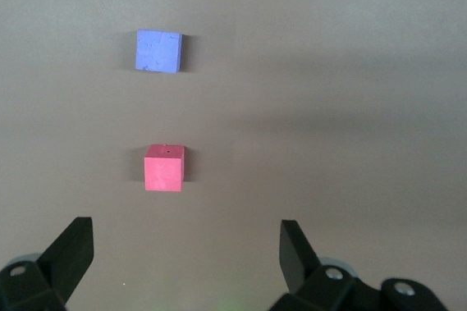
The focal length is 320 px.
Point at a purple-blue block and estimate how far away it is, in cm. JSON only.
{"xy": [157, 46], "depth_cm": 46.7}
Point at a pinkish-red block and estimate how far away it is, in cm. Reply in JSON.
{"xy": [163, 159], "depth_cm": 51.2}
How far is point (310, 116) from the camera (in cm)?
55.4
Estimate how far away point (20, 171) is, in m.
0.58
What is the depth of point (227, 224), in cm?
60.8
